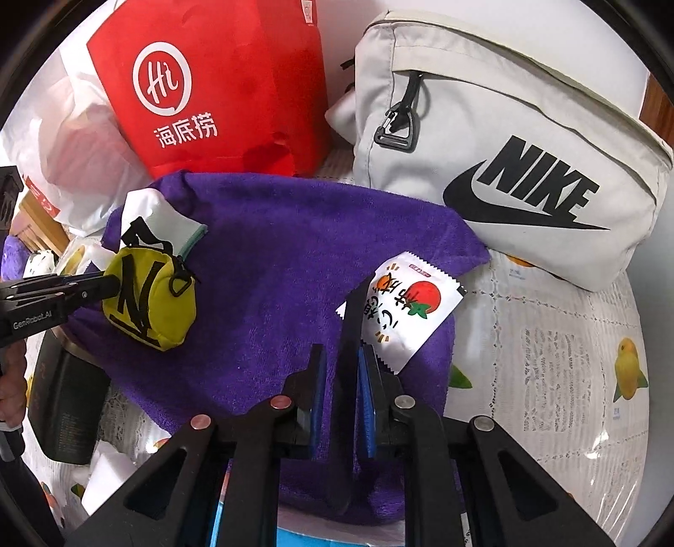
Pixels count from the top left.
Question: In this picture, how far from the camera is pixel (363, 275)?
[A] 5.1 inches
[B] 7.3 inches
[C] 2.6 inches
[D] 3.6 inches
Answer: B

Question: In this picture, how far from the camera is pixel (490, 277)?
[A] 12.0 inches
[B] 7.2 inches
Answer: B

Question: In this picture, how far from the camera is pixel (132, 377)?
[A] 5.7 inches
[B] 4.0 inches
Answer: A

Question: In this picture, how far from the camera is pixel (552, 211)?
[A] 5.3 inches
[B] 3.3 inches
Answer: A

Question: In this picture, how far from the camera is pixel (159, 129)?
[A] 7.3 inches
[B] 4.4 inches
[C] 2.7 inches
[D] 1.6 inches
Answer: A

